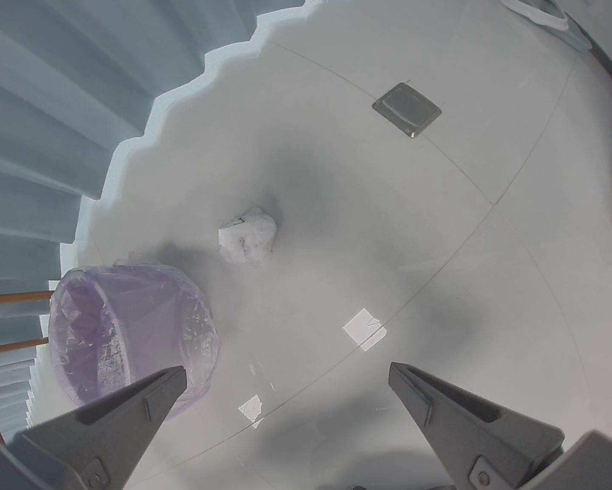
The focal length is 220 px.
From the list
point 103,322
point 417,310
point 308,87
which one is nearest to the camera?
point 103,322

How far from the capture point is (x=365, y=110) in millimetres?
436

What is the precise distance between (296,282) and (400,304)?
7.68 inches

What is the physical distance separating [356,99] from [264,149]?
234mm

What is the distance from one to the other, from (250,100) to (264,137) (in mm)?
120

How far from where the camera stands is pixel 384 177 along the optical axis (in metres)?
0.412

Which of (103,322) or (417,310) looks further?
(417,310)

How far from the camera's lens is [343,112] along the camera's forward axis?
0.441m

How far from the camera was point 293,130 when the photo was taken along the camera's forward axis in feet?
1.474

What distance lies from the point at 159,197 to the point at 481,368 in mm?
809

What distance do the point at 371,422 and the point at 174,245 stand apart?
57.1cm

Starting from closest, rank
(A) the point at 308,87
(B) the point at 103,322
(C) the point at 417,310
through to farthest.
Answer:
(B) the point at 103,322
(C) the point at 417,310
(A) the point at 308,87

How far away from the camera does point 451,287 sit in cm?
36.6

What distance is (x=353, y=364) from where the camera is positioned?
37.1 centimetres

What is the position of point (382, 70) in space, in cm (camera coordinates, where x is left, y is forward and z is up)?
(-18.6, 44.2, 41.7)

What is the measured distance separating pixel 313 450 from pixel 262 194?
1.823 ft

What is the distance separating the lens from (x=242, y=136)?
46.2 cm

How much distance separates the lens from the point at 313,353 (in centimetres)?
38.5

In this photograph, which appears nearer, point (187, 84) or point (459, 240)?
point (459, 240)

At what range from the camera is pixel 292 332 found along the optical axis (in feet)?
1.301

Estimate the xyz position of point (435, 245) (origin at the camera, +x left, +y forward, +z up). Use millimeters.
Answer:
(-242, 381, 3)

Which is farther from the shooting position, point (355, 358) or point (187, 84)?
point (187, 84)

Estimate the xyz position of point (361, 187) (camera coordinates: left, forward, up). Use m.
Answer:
(-0.108, 0.415, 0.111)
